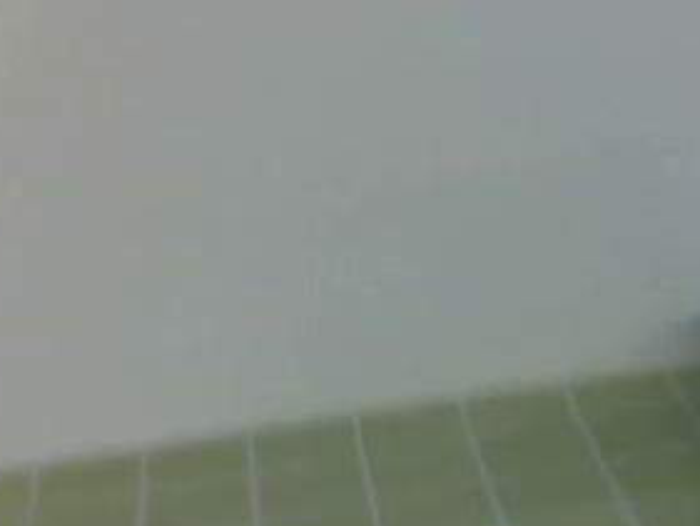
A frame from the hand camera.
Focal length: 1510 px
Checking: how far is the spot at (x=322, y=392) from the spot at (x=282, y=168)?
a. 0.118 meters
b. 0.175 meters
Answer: a. 0.118 meters
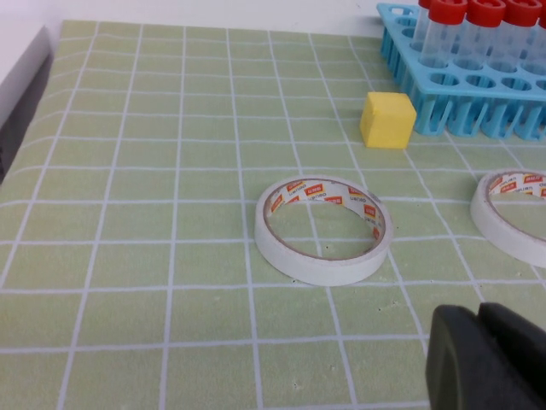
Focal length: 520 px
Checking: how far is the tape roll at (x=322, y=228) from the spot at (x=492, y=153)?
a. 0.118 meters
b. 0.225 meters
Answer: b. 0.225 meters
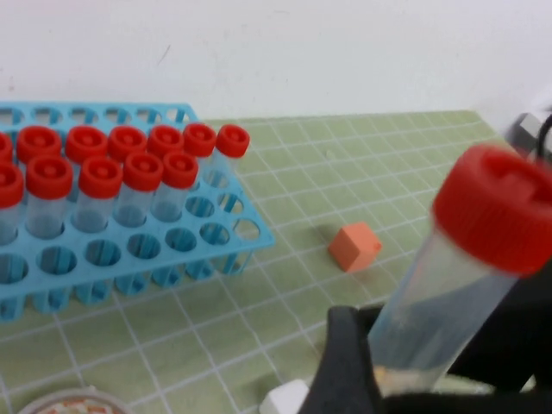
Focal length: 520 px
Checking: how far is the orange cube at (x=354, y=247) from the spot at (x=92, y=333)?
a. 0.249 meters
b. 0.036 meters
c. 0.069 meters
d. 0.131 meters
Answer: a. 0.249 meters
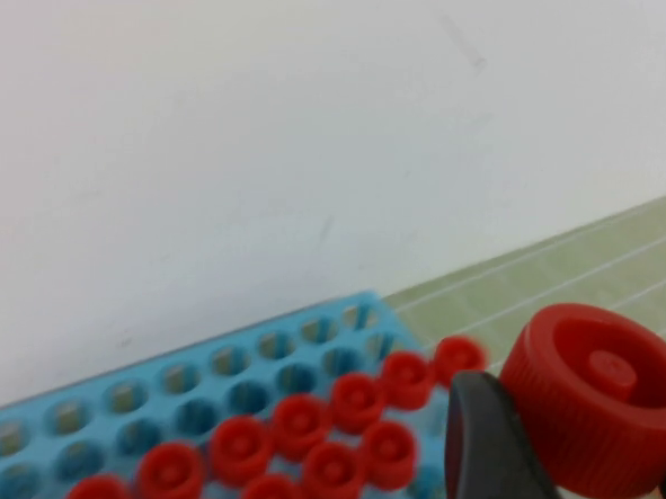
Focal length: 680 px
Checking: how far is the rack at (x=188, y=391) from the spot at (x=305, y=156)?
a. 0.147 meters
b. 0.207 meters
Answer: a. 0.147 meters
